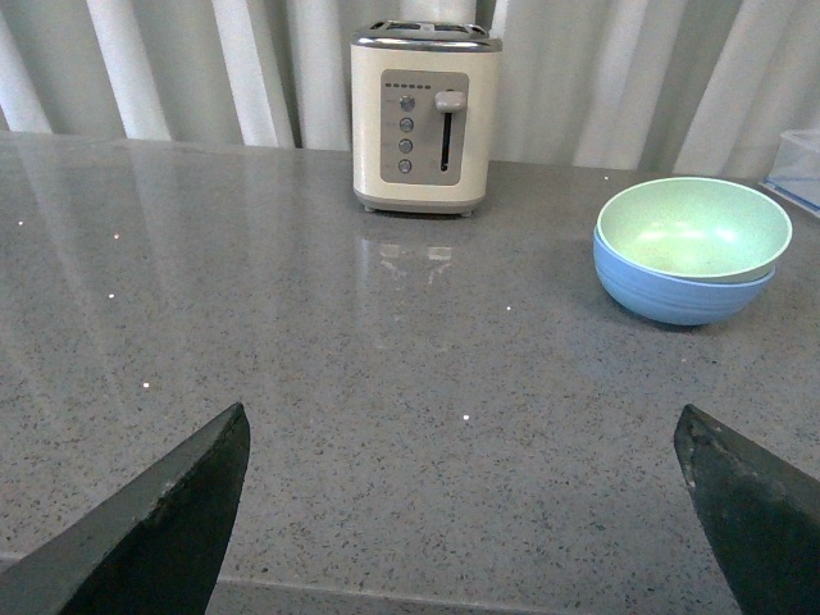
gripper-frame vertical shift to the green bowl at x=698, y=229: down by 8.6 cm
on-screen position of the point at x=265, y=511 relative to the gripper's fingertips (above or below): below
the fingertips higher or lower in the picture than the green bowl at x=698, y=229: lower
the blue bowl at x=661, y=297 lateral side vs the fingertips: right
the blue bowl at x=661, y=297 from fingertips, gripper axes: right by 17.8 cm, then down by 10.8 cm, then forward by 25.5 cm
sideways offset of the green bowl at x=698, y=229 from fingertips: right by 24.1 cm
